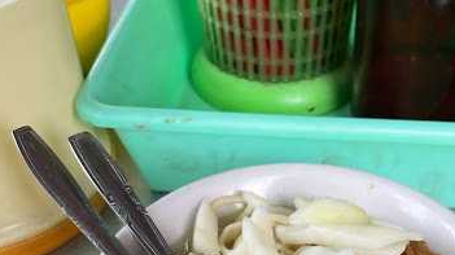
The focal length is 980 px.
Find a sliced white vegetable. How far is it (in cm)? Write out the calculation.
Location: (342, 236)
Endpoints: (276, 234), (411, 236)
Apparent size = sqrt((411 - 276)^2 + (236 - 234)^2) = 135 px
Physical size ≈ 5.8 cm
Depth = focal length * physical size / apparent size = 980 * 5.8 / 135 = 42.1 cm
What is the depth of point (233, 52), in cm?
52.8
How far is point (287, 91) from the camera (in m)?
0.524
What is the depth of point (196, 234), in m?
0.426
